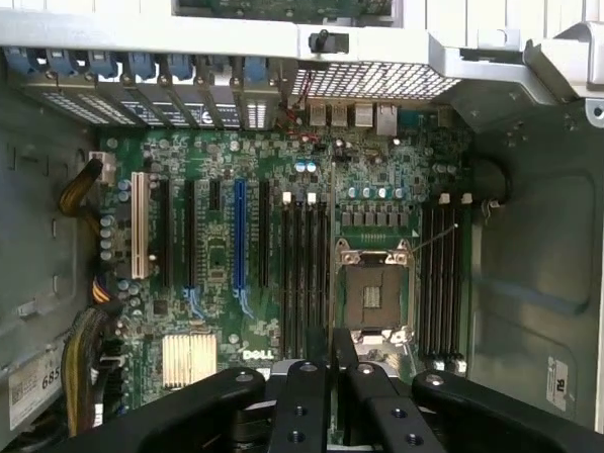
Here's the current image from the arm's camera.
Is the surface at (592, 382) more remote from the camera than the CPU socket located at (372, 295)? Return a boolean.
False

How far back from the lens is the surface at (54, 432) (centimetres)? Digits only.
29.7

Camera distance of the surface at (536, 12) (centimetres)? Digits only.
38.7

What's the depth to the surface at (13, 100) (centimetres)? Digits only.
22.4

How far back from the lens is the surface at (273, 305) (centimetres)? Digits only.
34.7

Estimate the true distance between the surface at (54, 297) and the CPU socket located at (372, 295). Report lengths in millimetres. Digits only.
251

